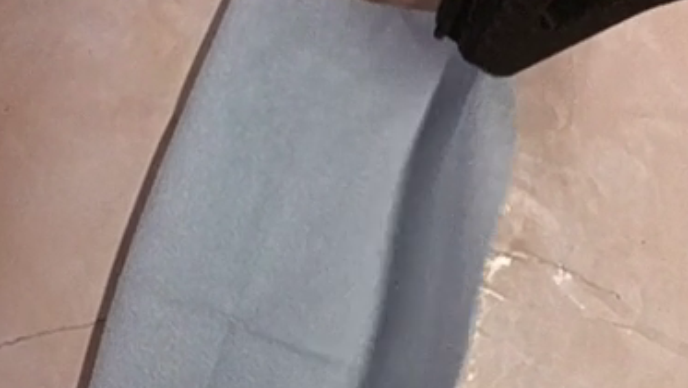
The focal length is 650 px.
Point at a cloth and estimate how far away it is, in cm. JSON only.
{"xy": [288, 327], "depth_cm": 12.4}
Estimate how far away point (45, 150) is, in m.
0.12
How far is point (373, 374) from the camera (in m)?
0.13
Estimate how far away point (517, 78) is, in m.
0.15
